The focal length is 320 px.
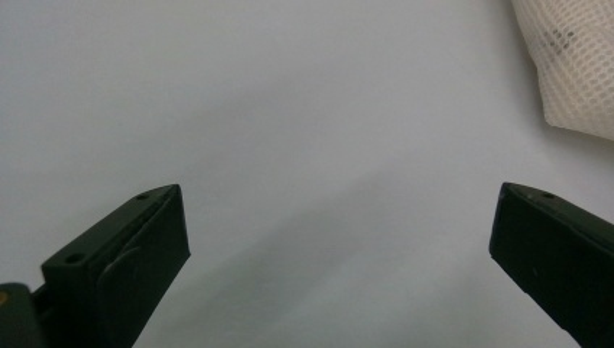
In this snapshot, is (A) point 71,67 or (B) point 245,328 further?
(A) point 71,67

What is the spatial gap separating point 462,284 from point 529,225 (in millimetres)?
82

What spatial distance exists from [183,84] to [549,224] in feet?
0.57

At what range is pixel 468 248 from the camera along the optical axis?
155mm

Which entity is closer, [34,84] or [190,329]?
[190,329]

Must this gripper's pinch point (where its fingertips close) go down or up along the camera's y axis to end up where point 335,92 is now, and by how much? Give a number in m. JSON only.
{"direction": "up", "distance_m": 0.056}

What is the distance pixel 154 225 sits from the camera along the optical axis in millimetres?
74

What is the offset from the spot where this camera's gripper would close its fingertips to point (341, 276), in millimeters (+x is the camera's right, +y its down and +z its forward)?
(6, 38, 27)

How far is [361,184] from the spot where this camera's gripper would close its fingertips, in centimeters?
5.2

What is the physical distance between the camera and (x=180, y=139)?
0.527 ft

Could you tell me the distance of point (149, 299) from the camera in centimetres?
7.2

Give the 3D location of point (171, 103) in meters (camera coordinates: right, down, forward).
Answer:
(-0.073, -0.038, 0.169)

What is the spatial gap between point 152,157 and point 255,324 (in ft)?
0.30

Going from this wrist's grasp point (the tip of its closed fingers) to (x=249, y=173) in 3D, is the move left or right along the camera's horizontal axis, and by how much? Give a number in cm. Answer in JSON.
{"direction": "left", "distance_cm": 3.8}

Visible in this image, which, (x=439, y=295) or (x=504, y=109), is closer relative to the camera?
(x=439, y=295)

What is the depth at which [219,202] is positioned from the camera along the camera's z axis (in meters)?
0.15

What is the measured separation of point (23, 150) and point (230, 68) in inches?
4.30

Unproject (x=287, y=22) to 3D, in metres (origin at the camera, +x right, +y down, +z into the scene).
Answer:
(-0.013, -0.102, 0.210)

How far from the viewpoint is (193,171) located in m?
0.15

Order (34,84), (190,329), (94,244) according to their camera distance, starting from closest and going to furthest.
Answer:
(94,244), (190,329), (34,84)

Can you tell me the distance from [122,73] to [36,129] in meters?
0.05

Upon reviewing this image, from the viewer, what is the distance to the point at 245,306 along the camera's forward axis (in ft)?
0.43

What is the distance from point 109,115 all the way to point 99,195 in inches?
1.76

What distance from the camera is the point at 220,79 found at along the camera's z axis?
0.18 m

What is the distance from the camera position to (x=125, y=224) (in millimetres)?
68

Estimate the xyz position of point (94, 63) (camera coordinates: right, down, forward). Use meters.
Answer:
(-0.119, -0.062, 0.175)

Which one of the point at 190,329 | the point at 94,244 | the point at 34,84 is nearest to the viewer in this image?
the point at 94,244
